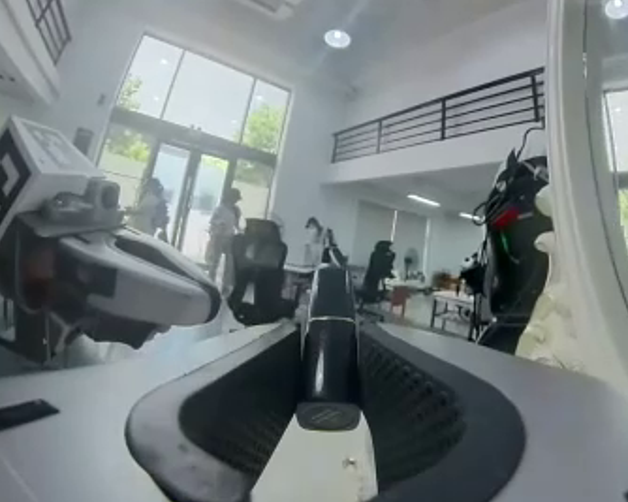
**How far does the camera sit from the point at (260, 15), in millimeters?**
3997

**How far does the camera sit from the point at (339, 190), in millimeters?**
6151

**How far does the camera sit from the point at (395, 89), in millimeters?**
4680

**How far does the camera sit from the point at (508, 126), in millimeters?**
3062

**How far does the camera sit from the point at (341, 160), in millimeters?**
5824

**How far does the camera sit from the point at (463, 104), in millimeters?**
3582

